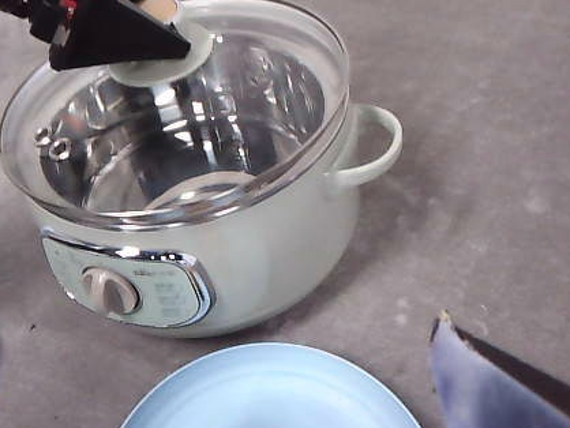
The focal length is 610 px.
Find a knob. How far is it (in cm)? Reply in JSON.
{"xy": [112, 292], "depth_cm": 38.3}
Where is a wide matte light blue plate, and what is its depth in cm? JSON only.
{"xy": [244, 395], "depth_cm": 40.9}
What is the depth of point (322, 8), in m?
0.743
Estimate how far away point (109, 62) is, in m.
0.424
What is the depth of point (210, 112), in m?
0.510
